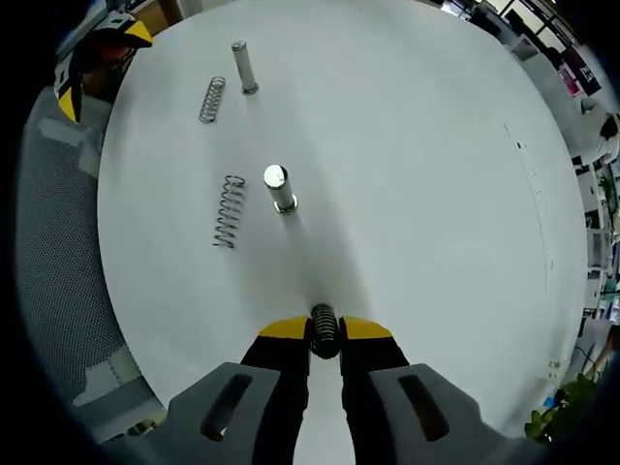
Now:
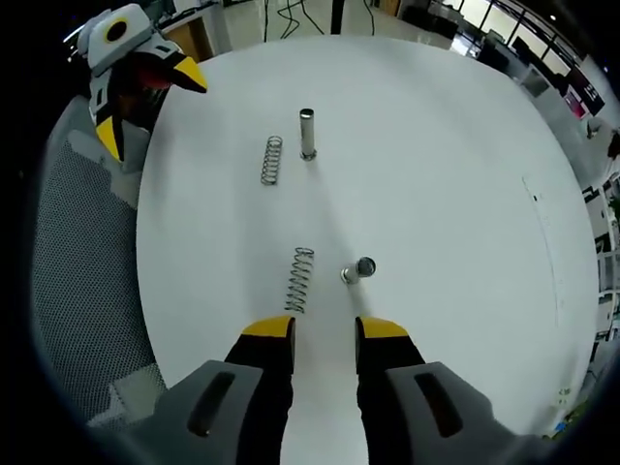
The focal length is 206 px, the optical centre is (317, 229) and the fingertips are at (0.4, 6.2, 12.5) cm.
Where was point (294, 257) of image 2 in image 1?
[224, 186]
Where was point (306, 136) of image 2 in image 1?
[243, 69]
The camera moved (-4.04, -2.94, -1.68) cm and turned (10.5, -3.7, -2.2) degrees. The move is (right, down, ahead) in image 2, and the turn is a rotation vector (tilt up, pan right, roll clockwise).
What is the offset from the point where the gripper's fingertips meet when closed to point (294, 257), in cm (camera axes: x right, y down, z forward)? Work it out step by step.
In image 1: (224, 186)
Lens distortion: too large to triangulate
Depth by eye ≈ 17.1 cm
Right of the camera = (x − centre x) × depth ÷ focal length = (294 − 317) × 17.1 ÷ 206 = -1.9 cm
Down from the camera = (y − centre y) × depth ÷ focal length = (257 − 229) × 17.1 ÷ 206 = 2.3 cm
Offset = (right, down, depth) − fingertips = (-1.9, 2.3, 17.1) − (0.4, 6.2, 12.5) = (-2.3, -3.9, 4.6) cm
Between the fingers? no
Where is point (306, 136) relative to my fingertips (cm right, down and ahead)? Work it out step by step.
In image 1: (243, 69)
Lens distortion: too large to triangulate
Depth by eye ≈ 16.9 cm
Right of the camera ≈ -1.0 cm
Down from the camera ≈ -8.3 cm
Offset = (right, down, depth) − fingertips = (-1.0, -8.3, 16.9) − (0.4, 6.2, 12.5) = (-1.4, -14.5, 4.4) cm
Between the fingers? no
